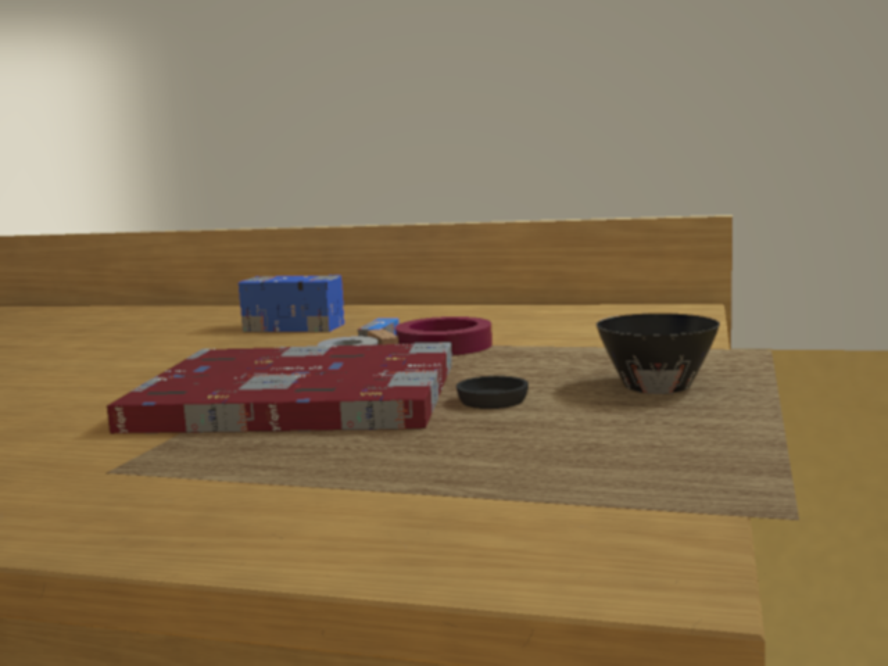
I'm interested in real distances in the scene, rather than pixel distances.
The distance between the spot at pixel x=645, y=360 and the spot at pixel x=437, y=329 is 13 in.
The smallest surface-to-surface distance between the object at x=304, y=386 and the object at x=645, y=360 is 6 in.
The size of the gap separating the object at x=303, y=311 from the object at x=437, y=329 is 5 in.
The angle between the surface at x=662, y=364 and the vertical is 25°.
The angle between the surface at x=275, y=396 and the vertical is 89°.
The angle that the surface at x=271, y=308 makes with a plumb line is 0°.
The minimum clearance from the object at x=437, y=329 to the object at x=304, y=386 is 2 in.
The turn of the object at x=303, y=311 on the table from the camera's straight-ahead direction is 74°.
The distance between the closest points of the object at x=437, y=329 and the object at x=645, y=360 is 7 in.
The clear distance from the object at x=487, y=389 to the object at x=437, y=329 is 6 in.
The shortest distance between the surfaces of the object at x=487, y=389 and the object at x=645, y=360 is 3 in.
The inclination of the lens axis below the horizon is 11°.
